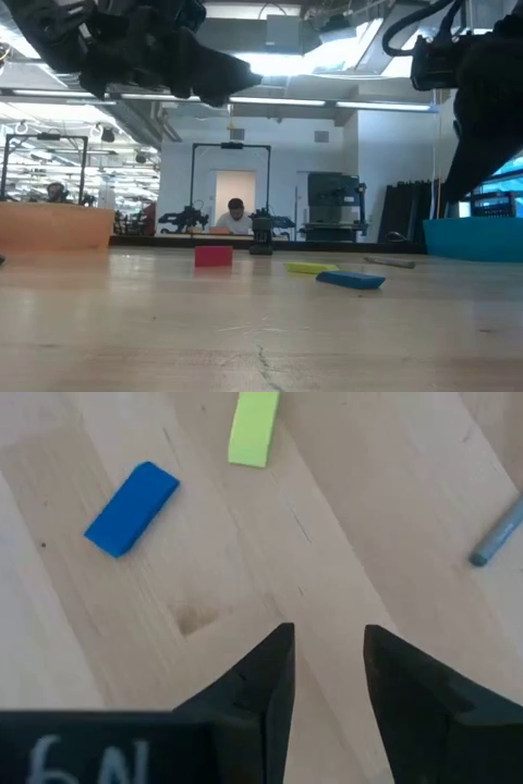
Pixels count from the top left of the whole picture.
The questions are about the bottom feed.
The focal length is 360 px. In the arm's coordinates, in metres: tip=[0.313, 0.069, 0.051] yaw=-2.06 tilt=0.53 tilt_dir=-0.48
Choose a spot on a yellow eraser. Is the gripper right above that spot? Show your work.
Yellow eraser: pixel (254, 427)
Where the gripper would land: (316, 646)
Gap right in the picture ~ -0.032 m
Gap up in the picture ~ 0.109 m
Picture right, in the arm's axes = (cos(yaw), sin(yaw)) = (cos(-2.06), sin(-2.06)) = (-0.470, -0.883)
Picture up, in the arm's axes = (-sin(yaw), cos(yaw)) = (0.883, -0.470)
Move = gap right * picture right + gap up * picture up = -0.032 * (-0.470, -0.883) + 0.109 * (0.883, -0.470) = (0.111, -0.023) m
New position = tip + move = (0.313, 0.069) + (0.111, -0.023) = (0.424, 0.046) m
Length of the move = sqrt(0.111**2 + (-0.023)**2) = 0.113 m
Lined up (within 0.02 m)? 0.113 >= 0.02, so no
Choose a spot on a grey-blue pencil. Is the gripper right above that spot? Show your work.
Grey-blue pencil: pixel (522, 503)
Where the gripper would land: (316, 646)
Gap right in the picture ~ 0.106 m
Gap up in the picture ~ 0.072 m
Picture right, in the arm's axes = (cos(yaw), sin(yaw)) = (cos(-2.06), sin(-2.06)) = (-0.470, -0.883)
Picture up, in the arm's axes = (-sin(yaw), cos(yaw)) = (0.883, -0.470)
Move = gap right * picture right + gap up * picture up = 0.106 * (-0.470, -0.883) + 0.072 * (0.883, -0.470) = (0.014, -0.127) m
New position = tip + move = (0.313, 0.069) + (0.014, -0.127) = (0.327, -0.058) m
Length of the move = sqrt(0.014**2 + (-0.127)**2) = 0.128 m
Lined up (within 0.02 m)? 0.128 >= 0.02, so no
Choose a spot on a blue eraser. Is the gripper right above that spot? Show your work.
Blue eraser: pixel (133, 507)
Where the gripper would land: (316, 646)
Gap right in the picture ~ -0.091 m
Gap up in the picture ~ 0.066 m
Picture right, in the arm's axes = (cos(yaw), sin(yaw)) = (cos(-2.06), sin(-2.06)) = (-0.470, -0.883)
Picture up, in the arm's axes = (-sin(yaw), cos(yaw)) = (0.883, -0.470)
Move = gap right * picture right + gap up * picture up = -0.091 * (-0.470, -0.883) + 0.066 * (0.883, -0.470) = (0.101, 0.049) m
New position = tip + move = (0.313, 0.069) + (0.101, 0.049) = (0.414, 0.118) m
Length of the move = sqrt(0.101**2 + 0.049**2) = 0.112 m
Lined up (within 0.02 m)? 0.112 >= 0.02, so no
